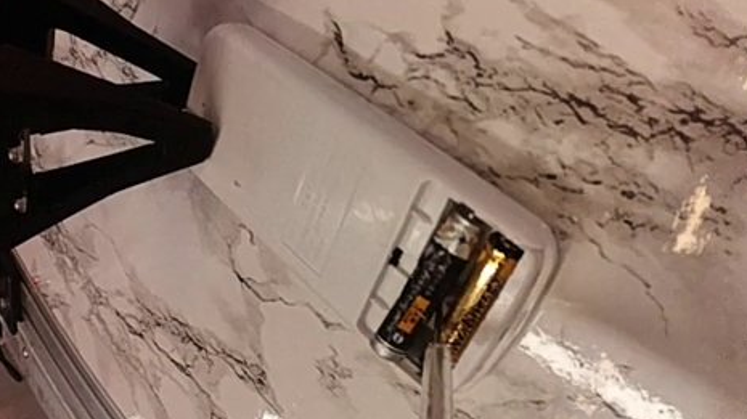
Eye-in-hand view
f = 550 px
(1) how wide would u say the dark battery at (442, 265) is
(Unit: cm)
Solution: 1.1cm.
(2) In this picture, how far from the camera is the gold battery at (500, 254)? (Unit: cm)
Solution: 12.4cm.
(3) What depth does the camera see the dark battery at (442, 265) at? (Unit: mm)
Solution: 131mm.
